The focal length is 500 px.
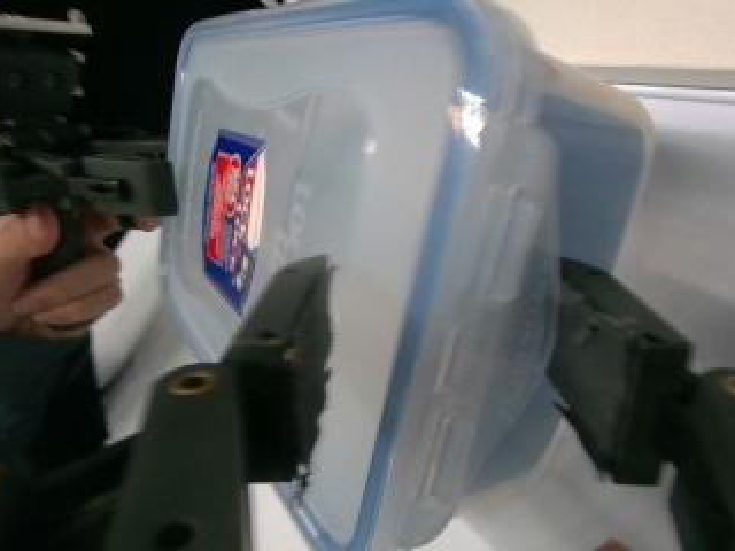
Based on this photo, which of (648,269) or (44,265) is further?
(44,265)

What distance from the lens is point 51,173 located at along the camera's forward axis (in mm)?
215

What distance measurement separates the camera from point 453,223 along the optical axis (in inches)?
2.80

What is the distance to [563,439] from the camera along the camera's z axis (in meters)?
0.137

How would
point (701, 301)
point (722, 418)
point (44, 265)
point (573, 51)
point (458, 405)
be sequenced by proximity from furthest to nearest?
1. point (44, 265)
2. point (573, 51)
3. point (701, 301)
4. point (458, 405)
5. point (722, 418)

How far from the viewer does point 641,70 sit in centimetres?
16.8

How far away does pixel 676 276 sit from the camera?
0.462 feet

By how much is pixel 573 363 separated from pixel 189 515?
0.212ft

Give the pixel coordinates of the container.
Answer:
(384, 207)

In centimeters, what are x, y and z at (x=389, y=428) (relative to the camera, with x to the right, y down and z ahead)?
(0.4, 2.5, 8.3)

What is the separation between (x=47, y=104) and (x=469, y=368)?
0.938ft

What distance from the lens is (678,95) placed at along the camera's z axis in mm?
162

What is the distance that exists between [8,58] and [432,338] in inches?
11.00

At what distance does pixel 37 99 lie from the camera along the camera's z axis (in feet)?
0.871

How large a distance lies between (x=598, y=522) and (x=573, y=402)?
68 millimetres

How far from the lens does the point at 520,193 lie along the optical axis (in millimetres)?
72

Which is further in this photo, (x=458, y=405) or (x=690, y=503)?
(x=458, y=405)

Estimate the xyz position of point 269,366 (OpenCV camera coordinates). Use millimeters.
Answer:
(-13, 12, 68)
